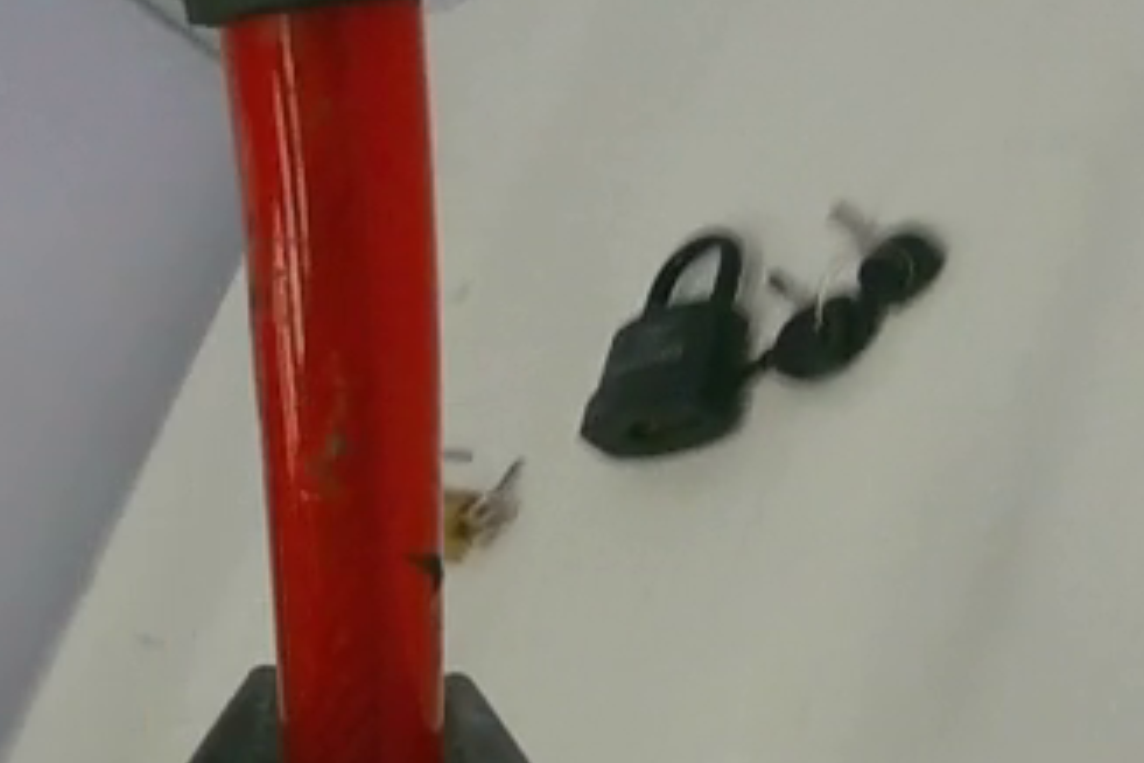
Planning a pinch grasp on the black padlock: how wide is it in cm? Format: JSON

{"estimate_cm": 5}

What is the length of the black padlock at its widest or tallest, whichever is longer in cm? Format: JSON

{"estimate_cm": 9}

